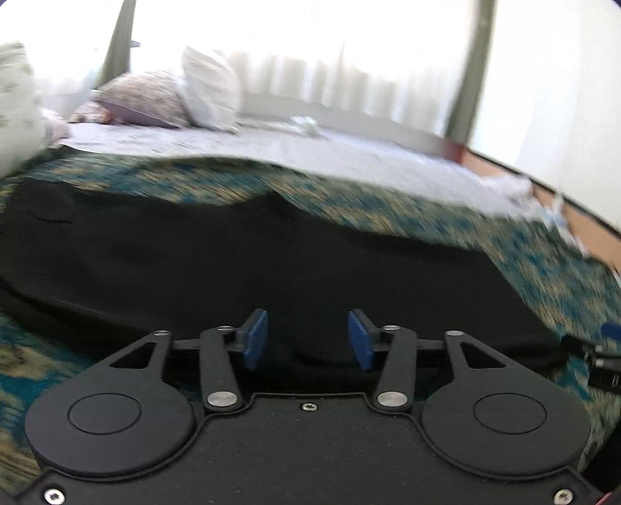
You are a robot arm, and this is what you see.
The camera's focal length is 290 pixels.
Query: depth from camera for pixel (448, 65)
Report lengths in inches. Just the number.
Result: 57.6
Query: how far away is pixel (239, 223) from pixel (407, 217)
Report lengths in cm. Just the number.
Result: 31.7
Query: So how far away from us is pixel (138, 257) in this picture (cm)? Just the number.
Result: 22.7
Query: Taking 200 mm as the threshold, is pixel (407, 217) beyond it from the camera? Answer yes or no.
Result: yes
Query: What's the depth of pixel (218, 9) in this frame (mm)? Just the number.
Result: 1178
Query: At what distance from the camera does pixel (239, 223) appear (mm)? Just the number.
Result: 321
